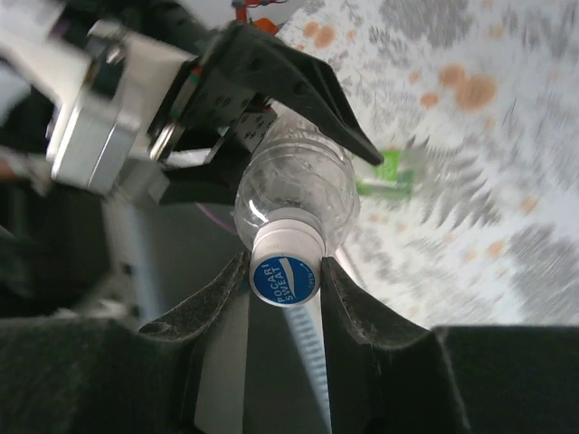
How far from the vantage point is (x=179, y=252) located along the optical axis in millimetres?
764

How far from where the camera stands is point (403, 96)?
498mm

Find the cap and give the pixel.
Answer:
(286, 279)

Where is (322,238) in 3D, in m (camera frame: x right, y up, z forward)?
(0.014, -0.010, 0.160)

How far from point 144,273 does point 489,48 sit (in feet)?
2.60

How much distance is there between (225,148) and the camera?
0.799ft

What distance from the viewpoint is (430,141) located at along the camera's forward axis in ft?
1.52

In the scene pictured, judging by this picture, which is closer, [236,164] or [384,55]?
[236,164]

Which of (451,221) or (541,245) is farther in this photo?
(451,221)

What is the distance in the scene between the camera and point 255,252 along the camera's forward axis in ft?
0.47

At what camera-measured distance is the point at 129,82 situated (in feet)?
0.50

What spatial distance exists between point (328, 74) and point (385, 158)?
22.2 centimetres

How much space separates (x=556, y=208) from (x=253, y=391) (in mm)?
423

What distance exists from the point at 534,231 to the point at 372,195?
0.647 feet

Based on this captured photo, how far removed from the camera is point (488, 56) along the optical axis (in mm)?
435

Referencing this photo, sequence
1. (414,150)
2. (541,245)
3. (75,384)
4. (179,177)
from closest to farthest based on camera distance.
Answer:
(75,384) < (179,177) < (541,245) < (414,150)

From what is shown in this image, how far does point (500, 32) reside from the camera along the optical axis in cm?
43.0

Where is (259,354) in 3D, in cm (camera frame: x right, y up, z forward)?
(-0.4, -1.8, 4.5)
